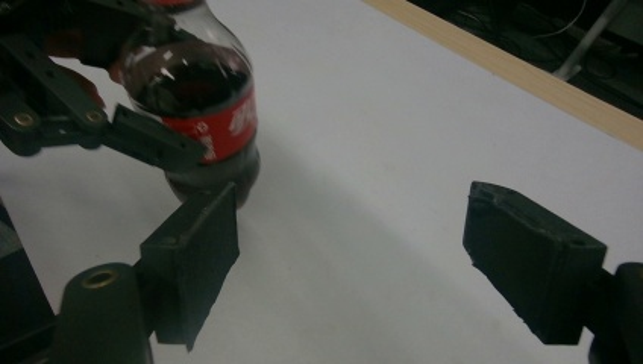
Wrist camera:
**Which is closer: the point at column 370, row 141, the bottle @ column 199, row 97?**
The bottle @ column 199, row 97.

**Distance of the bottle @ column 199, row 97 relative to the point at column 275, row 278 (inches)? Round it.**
6 in.

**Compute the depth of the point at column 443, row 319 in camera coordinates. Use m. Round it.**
0.23 m.

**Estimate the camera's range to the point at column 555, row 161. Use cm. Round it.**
32 cm.

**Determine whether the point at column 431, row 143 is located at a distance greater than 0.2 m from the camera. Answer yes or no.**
Yes.

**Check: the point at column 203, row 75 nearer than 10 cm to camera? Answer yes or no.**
No.

